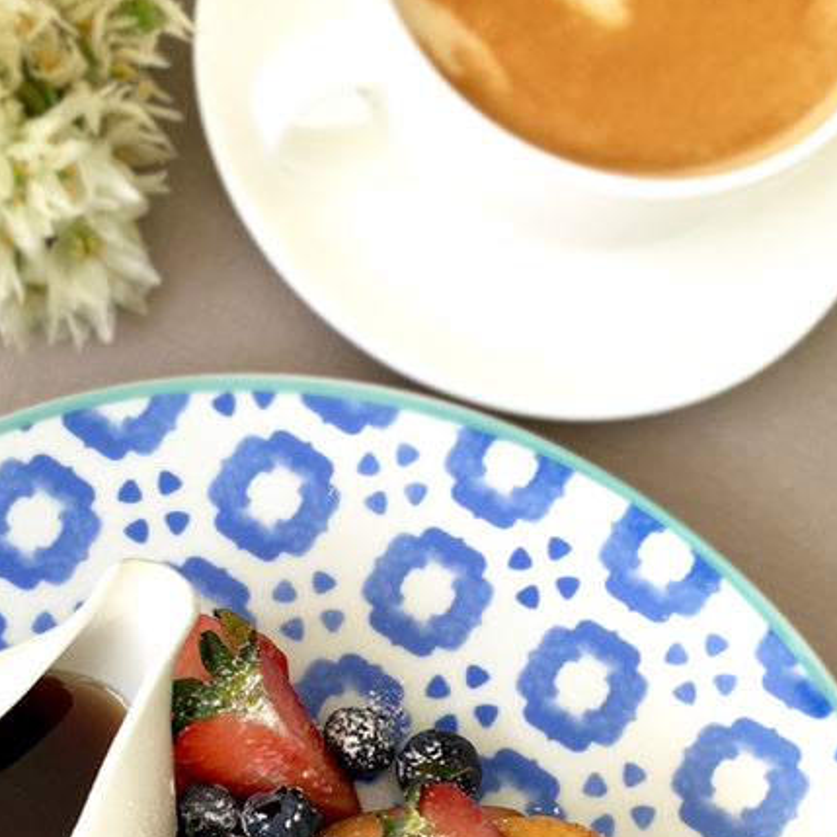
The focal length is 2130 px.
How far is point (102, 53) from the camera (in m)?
0.39
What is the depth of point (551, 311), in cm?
40.8
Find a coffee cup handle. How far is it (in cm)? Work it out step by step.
Position in the image: (315, 86)
Edge pixels: (254, 121), (365, 57)
Span in pixels = √((365 - 254)² + (121 - 57)²) = 128 px
Physical span ≈ 2.2 cm
Distance = focal length · physical span / span in pixels = 2130 · 2.2 / 128 = 36.6 cm
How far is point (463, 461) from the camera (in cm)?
40.9
